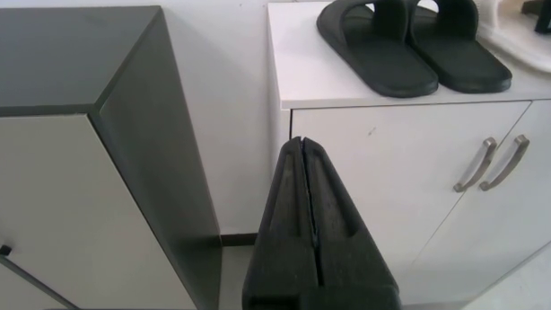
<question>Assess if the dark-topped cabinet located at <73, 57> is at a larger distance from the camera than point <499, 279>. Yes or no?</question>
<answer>no</answer>
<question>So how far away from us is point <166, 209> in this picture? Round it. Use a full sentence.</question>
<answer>Seen from the camera, point <166, 209> lies at a depth of 40 centimeters.</answer>
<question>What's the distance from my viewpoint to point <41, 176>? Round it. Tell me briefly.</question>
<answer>Point <41, 176> appears at a camera distance of 29 centimeters.</answer>
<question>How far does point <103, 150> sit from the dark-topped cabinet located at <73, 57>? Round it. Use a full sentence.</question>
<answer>The direct distance between the dark-topped cabinet located at <73, 57> and point <103, 150> works out to 11 centimeters.</answer>
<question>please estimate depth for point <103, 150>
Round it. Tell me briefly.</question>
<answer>Point <103, 150> has a depth from the camera of 27 centimeters.</answer>
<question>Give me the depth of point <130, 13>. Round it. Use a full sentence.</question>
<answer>From where the picture was taken, point <130, 13> is about 37 centimeters away.</answer>
